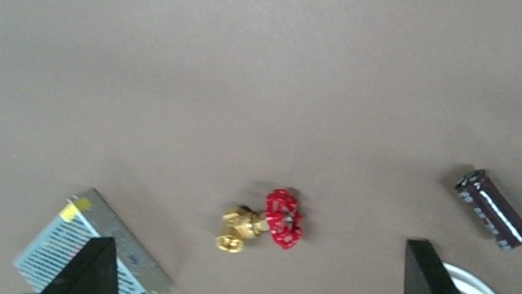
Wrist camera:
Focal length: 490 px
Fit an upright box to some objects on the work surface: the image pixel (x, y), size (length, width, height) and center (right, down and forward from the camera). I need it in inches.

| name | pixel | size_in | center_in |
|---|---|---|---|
| brass valve | [241, 223] | [1.8, 1.4, 1.5] | [-0.5, 2.9, 18.2] |

